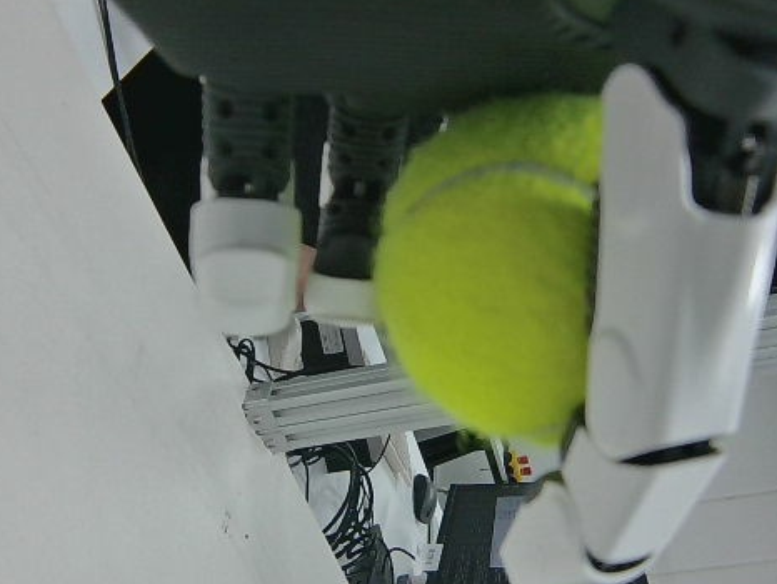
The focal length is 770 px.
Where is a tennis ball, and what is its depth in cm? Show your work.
Pixel: (486, 247)
Endpoints: (472, 426), (496, 103)
Size in pixels = √((496 − 472)² + (426 − 103)²) = 324 px
Real size ≈ 4.8 cm
Depth = focal length × real size ÷ size in pixels = 770 × 4.8 ÷ 324 = 11.4 cm
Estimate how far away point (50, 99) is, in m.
0.51
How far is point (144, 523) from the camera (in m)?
0.53
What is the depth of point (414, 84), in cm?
10.1
